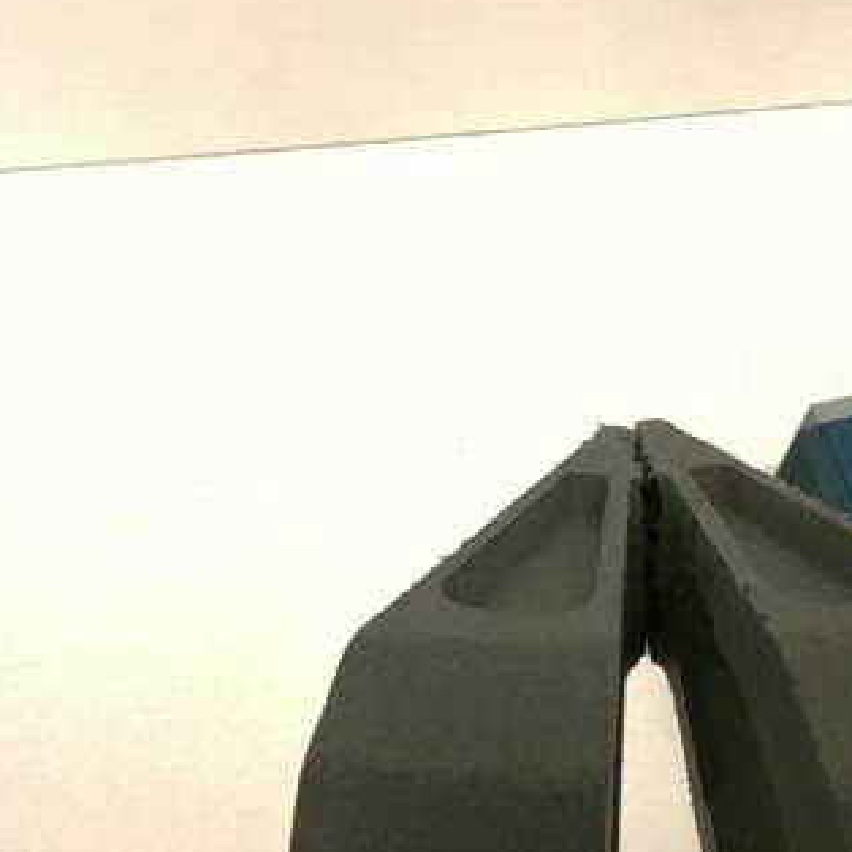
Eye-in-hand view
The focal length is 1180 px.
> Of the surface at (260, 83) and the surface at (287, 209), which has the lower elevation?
The surface at (287, 209)
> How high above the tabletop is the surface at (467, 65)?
2.1 inches
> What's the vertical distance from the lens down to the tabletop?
20.6 inches
